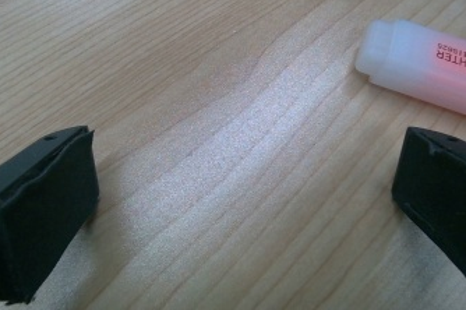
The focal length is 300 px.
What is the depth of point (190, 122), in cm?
10.5
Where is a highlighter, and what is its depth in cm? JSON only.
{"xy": [451, 71], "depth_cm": 9.8}
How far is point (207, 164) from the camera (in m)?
0.10
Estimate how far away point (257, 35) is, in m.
0.12
